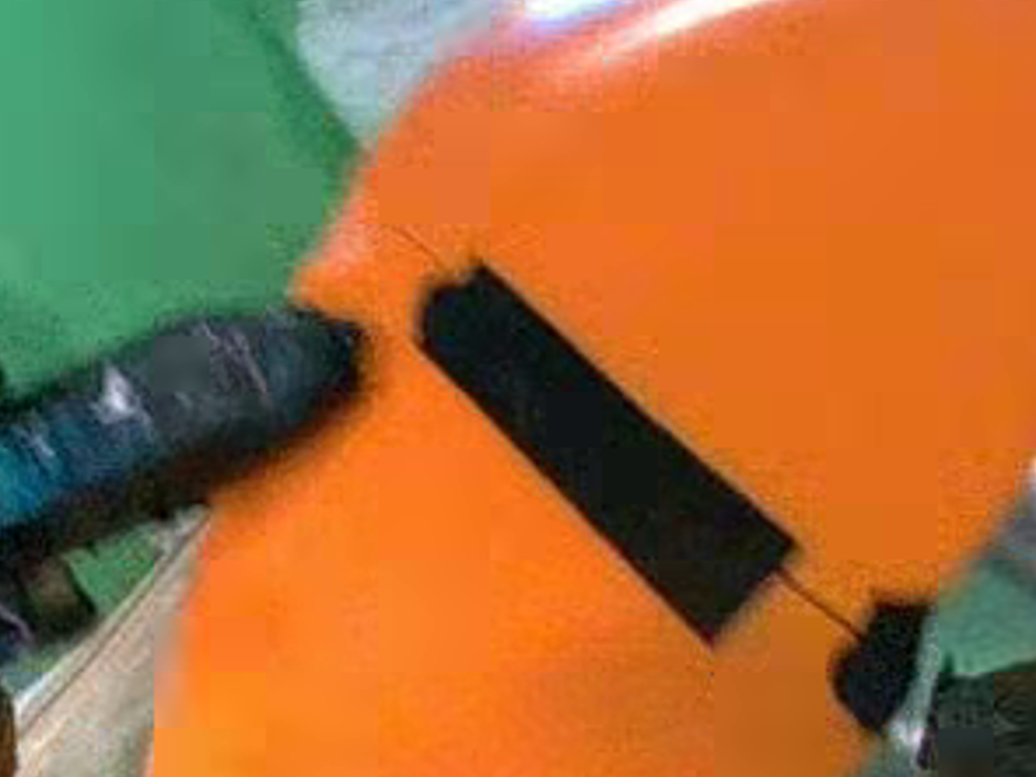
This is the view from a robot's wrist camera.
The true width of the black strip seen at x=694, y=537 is 1.7 centimetres.
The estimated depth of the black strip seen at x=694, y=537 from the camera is 20.0 centimetres.
